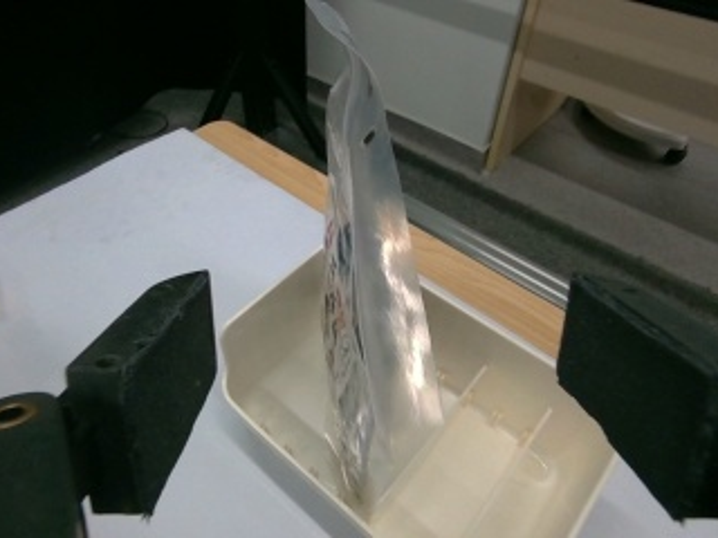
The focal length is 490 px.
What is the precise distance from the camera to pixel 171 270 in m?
0.472

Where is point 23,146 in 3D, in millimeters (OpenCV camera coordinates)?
(-949, -346, 1340)

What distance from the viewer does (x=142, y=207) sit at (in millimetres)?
533

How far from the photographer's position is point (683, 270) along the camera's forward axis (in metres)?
1.306

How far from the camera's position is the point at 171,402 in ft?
0.249

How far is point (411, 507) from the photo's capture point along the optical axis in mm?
331

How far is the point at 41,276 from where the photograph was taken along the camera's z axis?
46.2 cm

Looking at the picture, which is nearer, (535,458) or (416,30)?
(535,458)

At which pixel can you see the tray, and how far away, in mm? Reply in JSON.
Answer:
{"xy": [263, 337], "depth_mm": 359}

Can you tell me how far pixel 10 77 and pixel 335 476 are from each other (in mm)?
1396

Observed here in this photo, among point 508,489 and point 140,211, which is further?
point 140,211

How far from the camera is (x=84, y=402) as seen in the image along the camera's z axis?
0.062 meters

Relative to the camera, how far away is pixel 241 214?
20.81 inches

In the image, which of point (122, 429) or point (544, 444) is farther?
point (544, 444)

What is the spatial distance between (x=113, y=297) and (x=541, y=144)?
1565 mm

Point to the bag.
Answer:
(375, 312)

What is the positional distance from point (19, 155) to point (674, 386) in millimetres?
1654

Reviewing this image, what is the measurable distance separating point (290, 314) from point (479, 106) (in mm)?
1270

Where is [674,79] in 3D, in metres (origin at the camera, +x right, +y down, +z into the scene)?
(0.715, -0.431, 1.120)
